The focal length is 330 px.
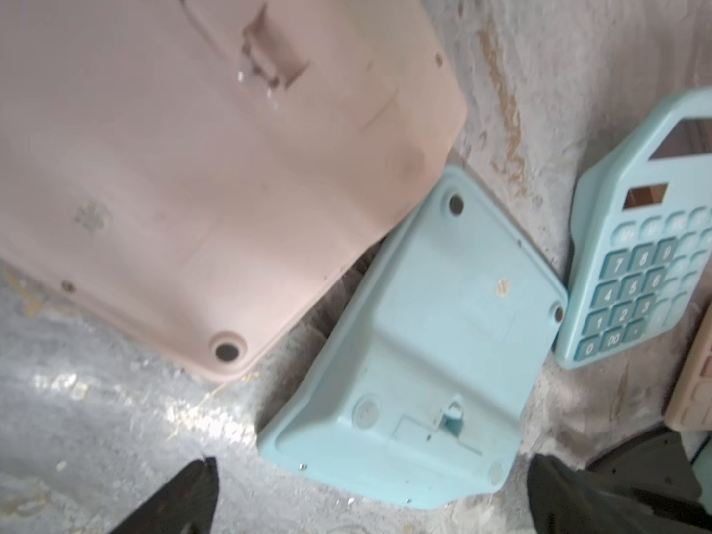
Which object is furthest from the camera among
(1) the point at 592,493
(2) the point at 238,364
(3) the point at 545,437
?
(3) the point at 545,437

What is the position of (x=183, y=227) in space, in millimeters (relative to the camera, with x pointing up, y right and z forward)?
(10, -47, 94)

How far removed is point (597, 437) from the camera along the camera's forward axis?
0.246 meters

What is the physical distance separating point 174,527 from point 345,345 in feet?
0.228

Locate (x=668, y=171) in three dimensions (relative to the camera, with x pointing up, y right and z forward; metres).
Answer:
(0.041, 0.146, 0.148)

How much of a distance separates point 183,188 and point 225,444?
101 mm

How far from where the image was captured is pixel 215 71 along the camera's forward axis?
8.1 cm

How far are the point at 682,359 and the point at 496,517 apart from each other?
0.207m

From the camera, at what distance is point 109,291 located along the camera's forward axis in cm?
9.6

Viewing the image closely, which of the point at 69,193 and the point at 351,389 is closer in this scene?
the point at 69,193

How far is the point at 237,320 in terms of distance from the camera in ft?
0.363

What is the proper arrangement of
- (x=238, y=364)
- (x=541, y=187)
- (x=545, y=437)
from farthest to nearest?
(x=545, y=437), (x=541, y=187), (x=238, y=364)

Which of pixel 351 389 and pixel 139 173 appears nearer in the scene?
pixel 139 173

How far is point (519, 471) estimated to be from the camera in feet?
0.715

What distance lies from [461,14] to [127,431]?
0.638ft

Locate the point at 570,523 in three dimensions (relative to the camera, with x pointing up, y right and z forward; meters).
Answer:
(-0.057, 0.050, 0.072)

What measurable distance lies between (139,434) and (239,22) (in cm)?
13.2

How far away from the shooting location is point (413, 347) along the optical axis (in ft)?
0.422

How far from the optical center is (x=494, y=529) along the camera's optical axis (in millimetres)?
224

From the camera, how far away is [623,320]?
0.617 feet

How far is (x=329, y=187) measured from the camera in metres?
0.103

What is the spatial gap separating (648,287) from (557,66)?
0.430 ft

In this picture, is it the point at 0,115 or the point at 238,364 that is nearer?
the point at 0,115
